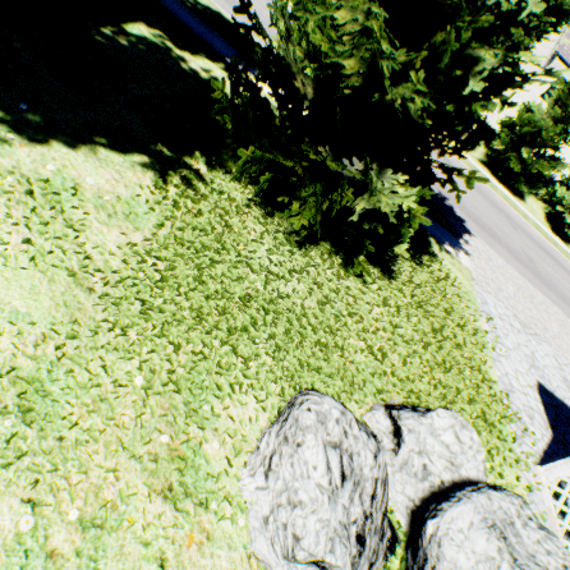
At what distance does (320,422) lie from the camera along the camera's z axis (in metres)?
4.15

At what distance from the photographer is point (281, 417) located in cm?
436

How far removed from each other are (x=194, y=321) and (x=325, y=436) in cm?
187

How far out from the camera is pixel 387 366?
6.48 m

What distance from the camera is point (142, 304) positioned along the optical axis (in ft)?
14.4

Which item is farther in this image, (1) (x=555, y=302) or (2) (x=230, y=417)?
(1) (x=555, y=302)

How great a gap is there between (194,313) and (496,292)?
34.2 ft

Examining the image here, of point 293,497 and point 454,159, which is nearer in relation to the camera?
point 293,497

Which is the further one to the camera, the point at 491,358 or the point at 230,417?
the point at 491,358

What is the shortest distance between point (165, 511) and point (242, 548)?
77 centimetres

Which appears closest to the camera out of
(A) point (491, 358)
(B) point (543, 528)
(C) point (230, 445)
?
(C) point (230, 445)

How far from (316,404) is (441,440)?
6.91 ft

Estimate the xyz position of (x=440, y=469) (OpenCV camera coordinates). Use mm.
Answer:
(1893, 2246, 5109)

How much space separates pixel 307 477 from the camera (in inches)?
150

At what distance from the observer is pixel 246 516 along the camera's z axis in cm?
381

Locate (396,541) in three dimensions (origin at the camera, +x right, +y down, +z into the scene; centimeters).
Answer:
(122, 278, 459)

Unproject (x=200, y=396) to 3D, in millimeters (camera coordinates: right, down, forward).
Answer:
(-871, 1134, 4222)

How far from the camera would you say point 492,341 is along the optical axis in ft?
32.1

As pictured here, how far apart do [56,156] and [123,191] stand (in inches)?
32.9

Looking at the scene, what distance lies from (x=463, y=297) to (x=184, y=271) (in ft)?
25.4

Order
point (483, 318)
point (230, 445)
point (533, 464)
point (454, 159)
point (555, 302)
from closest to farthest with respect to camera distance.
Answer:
point (230, 445), point (533, 464), point (483, 318), point (555, 302), point (454, 159)

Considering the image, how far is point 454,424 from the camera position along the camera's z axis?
563 cm

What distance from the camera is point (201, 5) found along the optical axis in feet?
36.1
